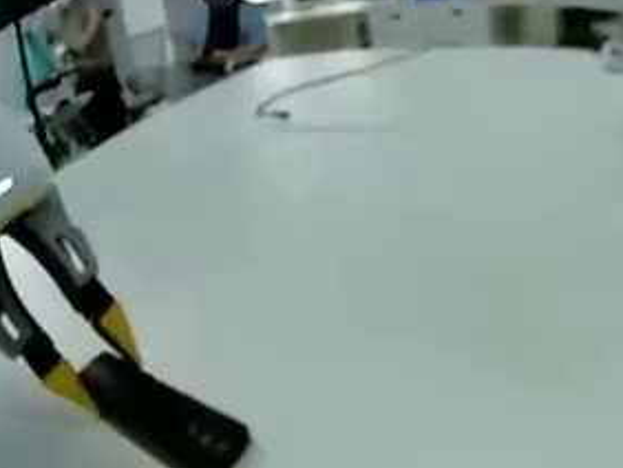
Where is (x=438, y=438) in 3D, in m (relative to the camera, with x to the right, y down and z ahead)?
(0.058, 0.101, 0.208)

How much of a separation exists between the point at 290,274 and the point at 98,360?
160 mm

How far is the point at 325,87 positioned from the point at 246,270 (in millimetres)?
584

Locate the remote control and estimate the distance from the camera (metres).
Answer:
(162,413), 0.246 metres

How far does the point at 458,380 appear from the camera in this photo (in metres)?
0.234

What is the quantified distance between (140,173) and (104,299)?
0.439 meters

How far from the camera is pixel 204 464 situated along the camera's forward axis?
0.718ft

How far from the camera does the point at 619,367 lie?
20.4 centimetres

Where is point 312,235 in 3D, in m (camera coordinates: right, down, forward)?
(0.001, 0.001, 0.402)

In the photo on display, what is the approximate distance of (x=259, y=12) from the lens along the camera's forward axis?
2.426 metres

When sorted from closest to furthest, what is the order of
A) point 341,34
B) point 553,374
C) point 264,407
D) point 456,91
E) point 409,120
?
point 553,374
point 264,407
point 409,120
point 456,91
point 341,34

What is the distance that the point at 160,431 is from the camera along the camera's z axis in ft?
0.785

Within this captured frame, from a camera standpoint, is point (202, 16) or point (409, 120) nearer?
point (409, 120)

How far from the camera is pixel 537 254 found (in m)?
0.305

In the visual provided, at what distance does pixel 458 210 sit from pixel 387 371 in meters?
0.182

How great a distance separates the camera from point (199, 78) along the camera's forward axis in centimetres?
236.4

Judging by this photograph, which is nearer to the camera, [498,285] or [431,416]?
[431,416]

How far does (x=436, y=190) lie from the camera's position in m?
0.420
